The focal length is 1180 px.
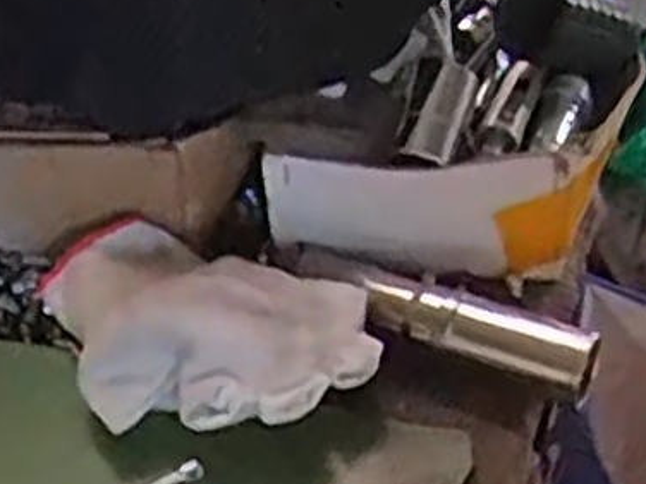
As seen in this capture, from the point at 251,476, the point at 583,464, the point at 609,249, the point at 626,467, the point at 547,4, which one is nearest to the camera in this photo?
the point at 251,476

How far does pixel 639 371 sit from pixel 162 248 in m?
0.354

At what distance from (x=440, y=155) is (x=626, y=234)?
538 mm

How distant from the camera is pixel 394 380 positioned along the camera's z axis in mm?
441

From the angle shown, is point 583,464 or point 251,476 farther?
point 583,464

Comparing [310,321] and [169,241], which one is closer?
[310,321]

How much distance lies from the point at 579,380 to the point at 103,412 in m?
0.169

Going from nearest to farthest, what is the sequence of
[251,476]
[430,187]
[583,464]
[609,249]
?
[251,476], [430,187], [583,464], [609,249]

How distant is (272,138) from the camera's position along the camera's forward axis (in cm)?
45.5

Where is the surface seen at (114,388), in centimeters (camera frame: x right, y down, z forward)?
(-7.3, 5.2, 42.1)

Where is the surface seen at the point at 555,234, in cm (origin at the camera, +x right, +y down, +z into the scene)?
(9.4, -0.3, 47.2)

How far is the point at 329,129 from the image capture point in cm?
47.4

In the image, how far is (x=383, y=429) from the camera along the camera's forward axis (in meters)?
0.428

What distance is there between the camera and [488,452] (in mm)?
424

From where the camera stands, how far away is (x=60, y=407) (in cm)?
42.8

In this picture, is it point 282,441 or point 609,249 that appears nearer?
point 282,441

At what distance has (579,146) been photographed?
1.476 feet

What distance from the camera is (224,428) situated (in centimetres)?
40.4

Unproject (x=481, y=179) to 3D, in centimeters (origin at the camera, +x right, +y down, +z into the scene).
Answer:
(6.1, -2.4, 45.0)

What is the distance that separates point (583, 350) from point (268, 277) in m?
0.117

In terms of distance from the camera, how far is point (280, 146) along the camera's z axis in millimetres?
456

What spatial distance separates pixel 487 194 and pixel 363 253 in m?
0.058

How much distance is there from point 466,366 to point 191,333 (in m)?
0.104
